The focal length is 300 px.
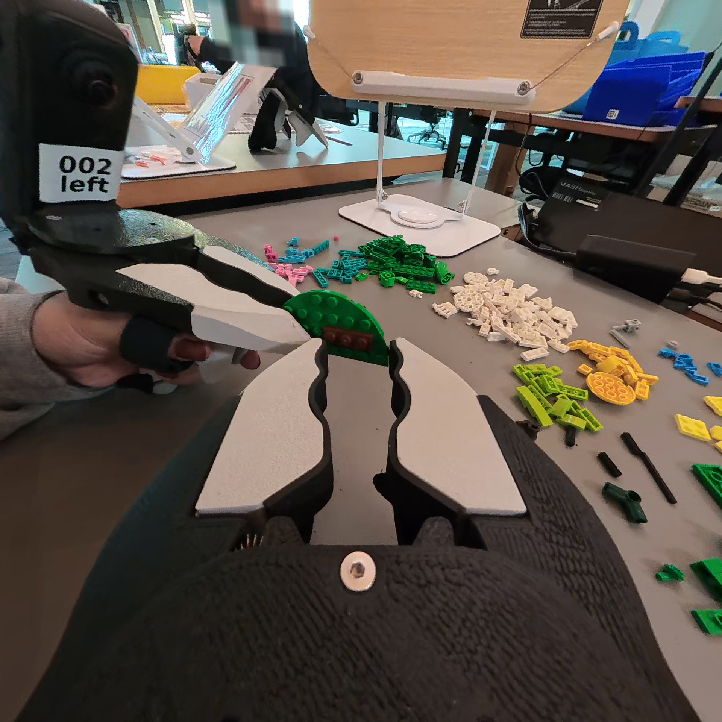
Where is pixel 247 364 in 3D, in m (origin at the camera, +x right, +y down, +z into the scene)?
(-0.067, 0.002, 0.180)

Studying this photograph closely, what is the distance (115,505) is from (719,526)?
333 mm

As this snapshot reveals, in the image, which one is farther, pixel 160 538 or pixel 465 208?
pixel 465 208

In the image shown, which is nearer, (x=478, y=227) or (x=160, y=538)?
(x=160, y=538)

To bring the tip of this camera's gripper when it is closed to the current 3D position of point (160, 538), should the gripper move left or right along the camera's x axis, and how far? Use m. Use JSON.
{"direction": "left", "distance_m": 0.038}

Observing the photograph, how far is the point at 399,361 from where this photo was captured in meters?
0.111

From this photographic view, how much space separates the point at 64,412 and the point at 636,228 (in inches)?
25.75

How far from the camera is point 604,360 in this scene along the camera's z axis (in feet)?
0.841

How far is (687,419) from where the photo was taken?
0.216 meters

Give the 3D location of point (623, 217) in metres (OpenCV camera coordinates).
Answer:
(0.370, -0.203, 0.427)

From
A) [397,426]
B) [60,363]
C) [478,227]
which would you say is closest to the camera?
[397,426]

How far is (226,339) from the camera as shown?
0.136 meters

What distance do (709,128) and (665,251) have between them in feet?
4.835

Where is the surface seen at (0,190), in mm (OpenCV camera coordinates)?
(-174, -82, 146)

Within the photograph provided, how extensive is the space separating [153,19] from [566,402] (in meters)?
5.972

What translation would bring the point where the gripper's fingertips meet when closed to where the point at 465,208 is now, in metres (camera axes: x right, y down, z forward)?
(0.164, -0.230, 0.329)

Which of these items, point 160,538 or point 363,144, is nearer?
point 160,538

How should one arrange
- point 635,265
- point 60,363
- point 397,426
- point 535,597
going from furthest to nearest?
point 635,265 → point 60,363 → point 397,426 → point 535,597

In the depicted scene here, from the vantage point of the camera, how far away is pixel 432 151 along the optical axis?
0.676 meters

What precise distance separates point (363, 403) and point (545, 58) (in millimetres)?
426

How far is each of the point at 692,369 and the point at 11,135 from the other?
1.509 feet

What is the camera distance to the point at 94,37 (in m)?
0.120

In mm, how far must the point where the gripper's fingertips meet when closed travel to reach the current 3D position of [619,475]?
182

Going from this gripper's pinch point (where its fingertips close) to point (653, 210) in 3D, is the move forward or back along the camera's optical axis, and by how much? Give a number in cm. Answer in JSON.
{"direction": "forward", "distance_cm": 26.1}

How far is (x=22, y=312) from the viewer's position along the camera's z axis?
0.543 feet

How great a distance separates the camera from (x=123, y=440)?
19.2 centimetres

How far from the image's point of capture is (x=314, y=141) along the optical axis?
0.717 metres
